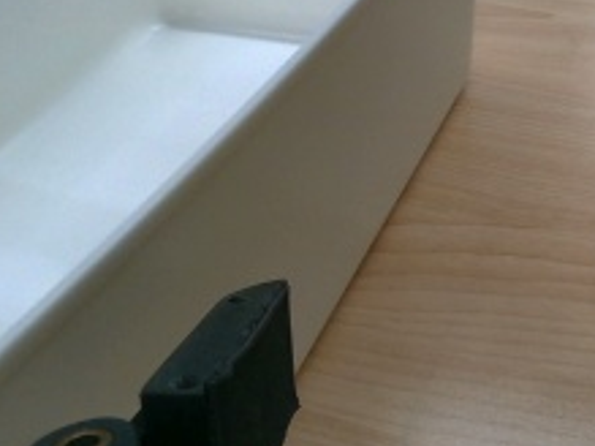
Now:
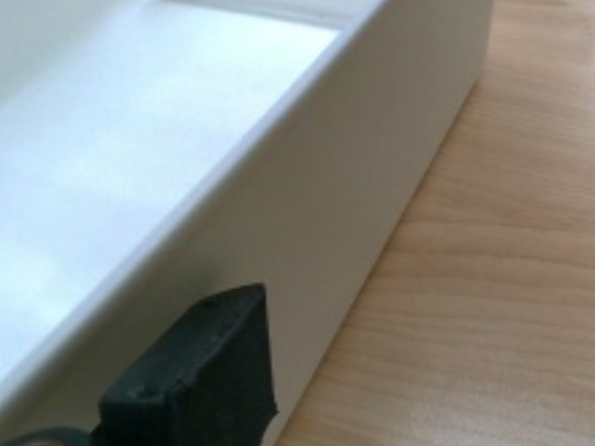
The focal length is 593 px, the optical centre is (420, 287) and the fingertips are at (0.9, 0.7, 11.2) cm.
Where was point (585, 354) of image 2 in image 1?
[559, 342]
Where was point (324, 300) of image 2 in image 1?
[307, 295]
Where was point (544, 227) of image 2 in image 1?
[523, 225]
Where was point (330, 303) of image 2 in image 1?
[314, 298]
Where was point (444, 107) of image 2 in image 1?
[427, 114]
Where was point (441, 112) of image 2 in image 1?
[425, 119]
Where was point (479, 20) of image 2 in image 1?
[461, 26]
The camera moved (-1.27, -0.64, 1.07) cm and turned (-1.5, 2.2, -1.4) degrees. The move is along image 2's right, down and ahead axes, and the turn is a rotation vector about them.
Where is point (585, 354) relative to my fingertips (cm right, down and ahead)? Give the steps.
Match in image 1: (559, 342)
Lens distortion: small
Corrected for the turn = (559, 342) rotated by (1.5, -2.2, 1.4) degrees = (534, 329)
Parallax in x = 534 − 585 = -51 px
Pixels from centre = 534 − 420 = 114 px
Depth = (focal length × move right − pixels from centre × move ahead) ÷ parallax = (593 × (-1.27) − 114 × 1.07) ÷ (-51) = (-753.11 − 121.98) ÷ (-51) = -875.09 ÷ (-51) = 17.2 cm
Right of the camera = (x − centre x) × depth ÷ focal length = (585 − 420) × 17.2 ÷ 593 = 4.8 cm
Down from the camera = (y − centre y) × depth ÷ focal length = (354 − 287) × 17.2 ÷ 593 = 1.9 cm
Offset = (right, down, depth) − fingertips = (4.8, 1.9, 17.2) − (0.9, 0.7, 11.2) = (3.9, 1.2, 6.0) cm
Would closing now pinch that exact spot? no
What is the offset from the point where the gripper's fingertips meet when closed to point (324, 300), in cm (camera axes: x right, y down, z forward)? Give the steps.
Match in image 1: (307, 295)
Lens distortion: small
Corrected for the turn = (307, 295) rotated by (1.5, -2.2, 1.4) degrees = (283, 276)
Parallax in x = 283 − 324 = -41 px
Pixels from centre = 283 − 420 = -137 px
Depth = (focal length × move right − pixels from centre × move ahead) ÷ parallax = (593 × (-1.27) − (-137) × 1.07) ÷ (-41) = (-753.11 − (-146.59)) ÷ (-41) = -606.52 ÷ (-41) = 14.8 cm
Right of the camera = (x − centre x) × depth ÷ focal length = (324 − 420) × 14.8 ÷ 593 = -2.4 cm
Down from the camera = (y − centre y) × depth ÷ focal length = (300 − 287) × 14.8 ÷ 593 = 0.3 cm
Offset = (right, down, depth) − fingertips = (-2.4, 0.3, 14.8) − (0.9, 0.7, 11.2) = (-3.3, -0.4, 3.6) cm
Would closing now pinch that exact spot? no
